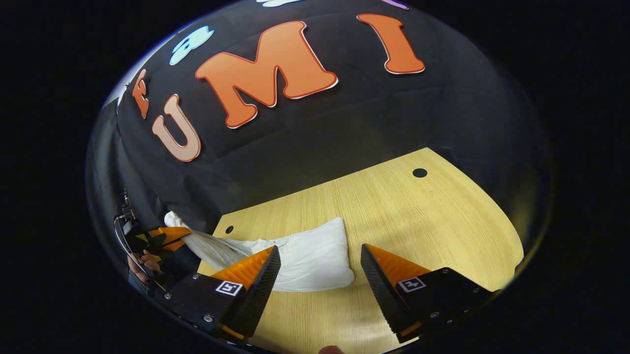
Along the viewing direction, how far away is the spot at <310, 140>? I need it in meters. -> 0.497 m
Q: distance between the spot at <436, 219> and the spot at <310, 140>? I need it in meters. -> 0.462 m
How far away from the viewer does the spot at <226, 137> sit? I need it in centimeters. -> 46.0 cm
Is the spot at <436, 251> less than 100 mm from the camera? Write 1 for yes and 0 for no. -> 0
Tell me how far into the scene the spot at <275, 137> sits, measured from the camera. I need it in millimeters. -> 480 mm
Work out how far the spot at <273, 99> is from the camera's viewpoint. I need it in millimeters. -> 381 mm
